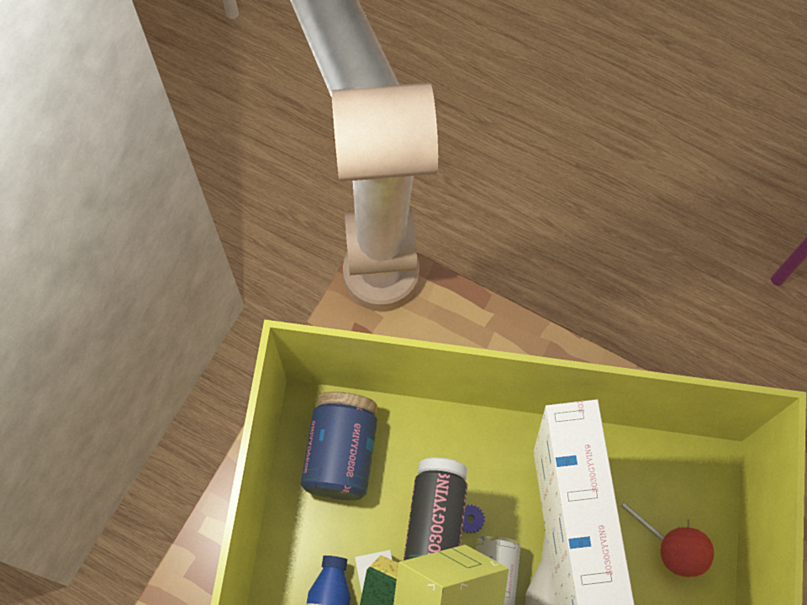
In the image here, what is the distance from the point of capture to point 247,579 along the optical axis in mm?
1352

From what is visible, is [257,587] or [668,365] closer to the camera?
[257,587]

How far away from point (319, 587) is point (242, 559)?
4.15 inches

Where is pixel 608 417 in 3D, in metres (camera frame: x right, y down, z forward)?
(0.256, 0.143, 1.426)

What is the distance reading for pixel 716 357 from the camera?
2.31m

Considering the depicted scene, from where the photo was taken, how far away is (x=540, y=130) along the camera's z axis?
247.5 cm

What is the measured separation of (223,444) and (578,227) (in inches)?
33.87

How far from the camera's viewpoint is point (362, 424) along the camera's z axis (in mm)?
1376

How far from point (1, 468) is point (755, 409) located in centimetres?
102.4

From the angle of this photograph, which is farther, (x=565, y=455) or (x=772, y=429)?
(x=772, y=429)

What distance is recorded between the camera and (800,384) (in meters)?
2.29

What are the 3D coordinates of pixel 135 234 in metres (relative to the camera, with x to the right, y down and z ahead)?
(-0.388, -0.098, 1.654)

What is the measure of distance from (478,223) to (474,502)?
42.06 inches

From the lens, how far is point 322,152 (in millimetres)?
2452

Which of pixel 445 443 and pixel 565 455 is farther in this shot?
pixel 445 443

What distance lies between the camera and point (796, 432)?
1.24 m

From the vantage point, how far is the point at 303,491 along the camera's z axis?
142.1cm
